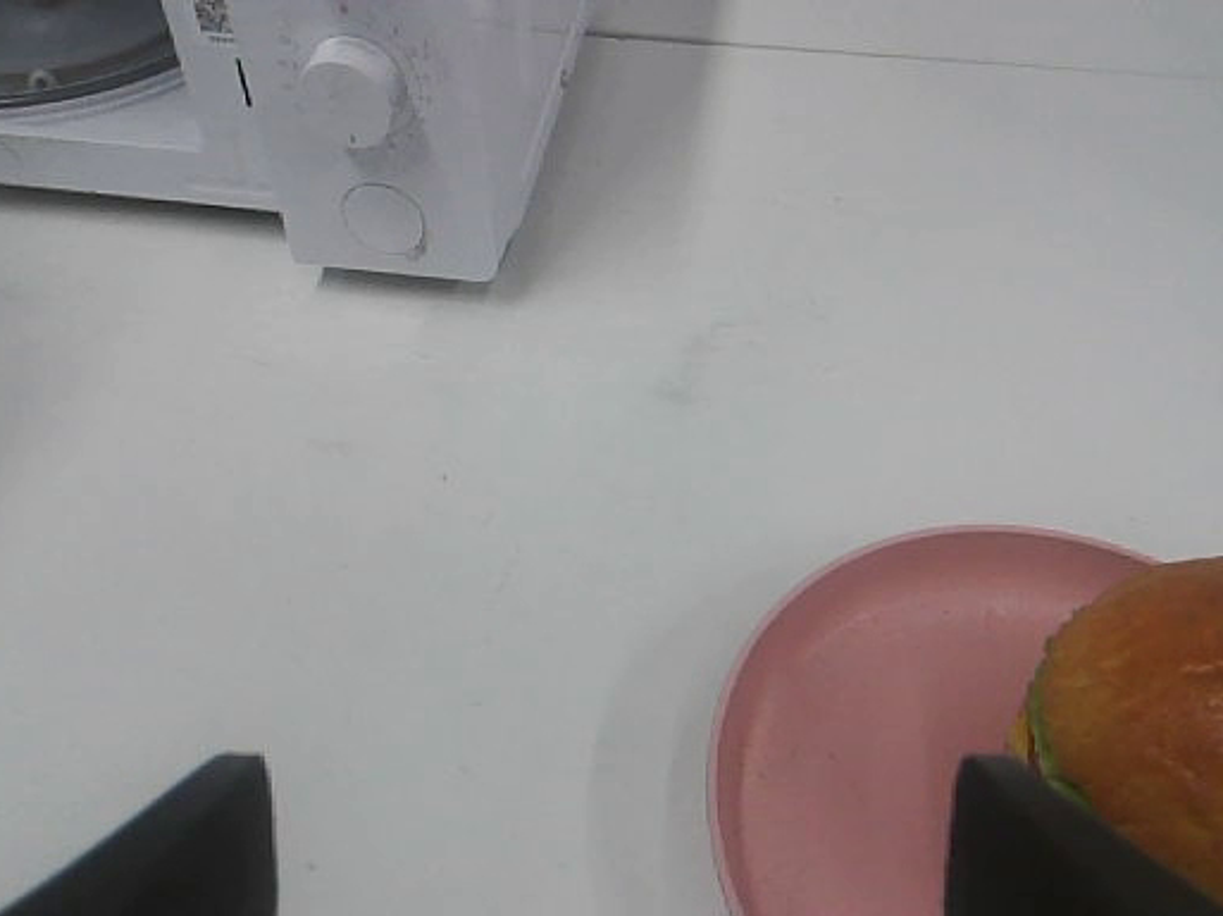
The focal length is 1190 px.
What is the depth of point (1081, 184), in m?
0.581
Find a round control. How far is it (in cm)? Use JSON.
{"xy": [354, 89], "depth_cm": 44.0}
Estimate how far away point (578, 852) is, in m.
0.355
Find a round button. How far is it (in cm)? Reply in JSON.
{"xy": [385, 220], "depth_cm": 50.4}
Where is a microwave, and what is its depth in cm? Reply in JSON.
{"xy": [385, 125], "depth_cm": 45.2}
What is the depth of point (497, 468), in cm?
46.2
